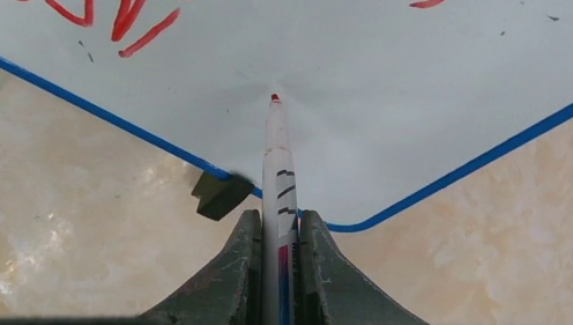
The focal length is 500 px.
**Question:** What distance is the point at (24, 287) from the camera at?
**Answer:** 10.2 inches

**Question:** What distance is the point at (148, 216) from the camera at?
**Answer:** 10.6 inches

**Question:** What distance is the white marker located at (277, 169) from the camera at?
**Answer:** 5.8 inches

**Question:** What distance is the point at (550, 6) from the camera at?
**Answer:** 5.7 inches

